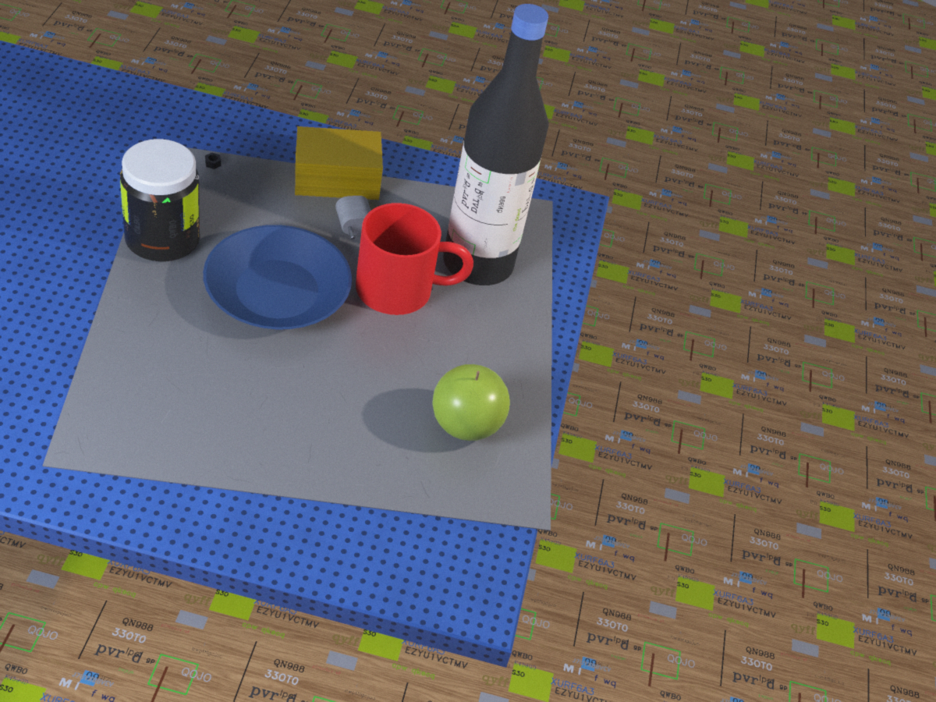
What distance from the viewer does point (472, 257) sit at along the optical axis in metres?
1.236

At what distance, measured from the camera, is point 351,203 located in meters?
1.310

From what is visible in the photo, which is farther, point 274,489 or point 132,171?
point 132,171

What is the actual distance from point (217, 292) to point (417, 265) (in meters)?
0.195

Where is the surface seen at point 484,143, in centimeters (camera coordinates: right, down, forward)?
(1.6, -19.2, 116.4)

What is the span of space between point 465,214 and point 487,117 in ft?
0.382

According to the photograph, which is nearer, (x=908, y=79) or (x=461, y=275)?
(x=461, y=275)

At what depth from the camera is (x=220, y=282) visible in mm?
1223

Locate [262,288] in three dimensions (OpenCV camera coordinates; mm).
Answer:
(-203, -61, 1238)

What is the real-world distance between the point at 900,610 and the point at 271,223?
125.6 centimetres

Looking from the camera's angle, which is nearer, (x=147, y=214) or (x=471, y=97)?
(x=147, y=214)

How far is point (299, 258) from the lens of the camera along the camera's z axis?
4.165 feet

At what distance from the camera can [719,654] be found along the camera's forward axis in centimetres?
189.6

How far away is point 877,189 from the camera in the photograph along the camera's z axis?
2.726m

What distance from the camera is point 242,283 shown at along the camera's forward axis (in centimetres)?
123.9

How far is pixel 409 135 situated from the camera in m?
2.614

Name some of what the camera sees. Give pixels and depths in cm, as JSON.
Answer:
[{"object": "bottle", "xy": [501, 157], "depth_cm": 116.8}, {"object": "mug", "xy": [402, 274], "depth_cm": 120.5}]

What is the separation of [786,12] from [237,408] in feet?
8.001
